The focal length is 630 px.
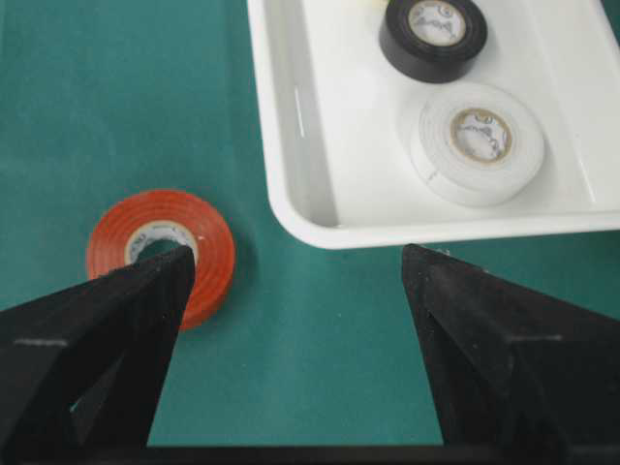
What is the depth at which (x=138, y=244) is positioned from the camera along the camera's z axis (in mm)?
323

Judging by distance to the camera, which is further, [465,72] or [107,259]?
[465,72]

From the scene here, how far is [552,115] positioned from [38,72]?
322 mm

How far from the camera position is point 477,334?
0.102m

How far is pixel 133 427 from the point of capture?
0.120 m

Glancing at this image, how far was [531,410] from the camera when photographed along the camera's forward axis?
8.3 cm

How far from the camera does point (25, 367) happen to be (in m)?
0.084

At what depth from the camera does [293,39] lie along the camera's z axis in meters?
0.406

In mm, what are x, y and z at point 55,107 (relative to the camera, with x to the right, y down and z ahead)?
(-146, -79, 369)

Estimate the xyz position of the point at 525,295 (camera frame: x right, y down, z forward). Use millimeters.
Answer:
(38, 9, 110)

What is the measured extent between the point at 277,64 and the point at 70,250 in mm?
156

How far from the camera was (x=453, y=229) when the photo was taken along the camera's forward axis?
1.049 feet

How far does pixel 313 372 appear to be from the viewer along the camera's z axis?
32.5 cm

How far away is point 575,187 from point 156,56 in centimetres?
27.1

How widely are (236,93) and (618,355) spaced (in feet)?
1.090

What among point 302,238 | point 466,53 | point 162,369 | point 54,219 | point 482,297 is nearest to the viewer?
point 482,297

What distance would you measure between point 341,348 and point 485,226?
0.098 metres

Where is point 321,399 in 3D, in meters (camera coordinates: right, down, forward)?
(0.008, 0.080, 0.320)

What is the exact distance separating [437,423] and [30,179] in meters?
0.256

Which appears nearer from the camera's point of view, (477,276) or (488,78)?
(477,276)

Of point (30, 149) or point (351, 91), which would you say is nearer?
point (30, 149)

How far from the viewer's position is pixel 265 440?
1.013 ft

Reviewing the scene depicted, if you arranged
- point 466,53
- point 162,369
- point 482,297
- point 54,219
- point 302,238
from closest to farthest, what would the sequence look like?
point 482,297 → point 162,369 → point 302,238 → point 54,219 → point 466,53
